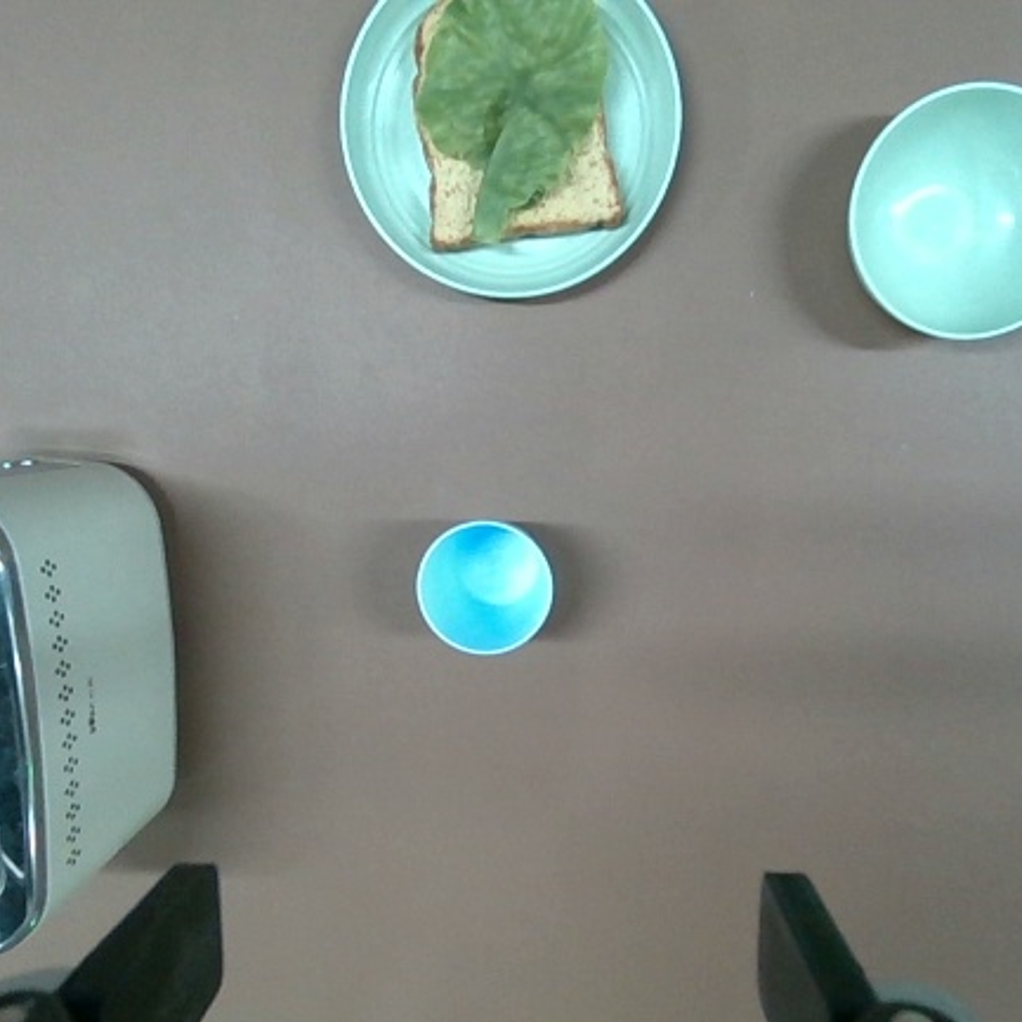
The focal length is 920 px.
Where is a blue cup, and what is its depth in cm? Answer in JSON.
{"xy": [482, 577], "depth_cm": 59.0}
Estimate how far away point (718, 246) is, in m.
0.56
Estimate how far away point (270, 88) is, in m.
0.55
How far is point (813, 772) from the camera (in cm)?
61.5
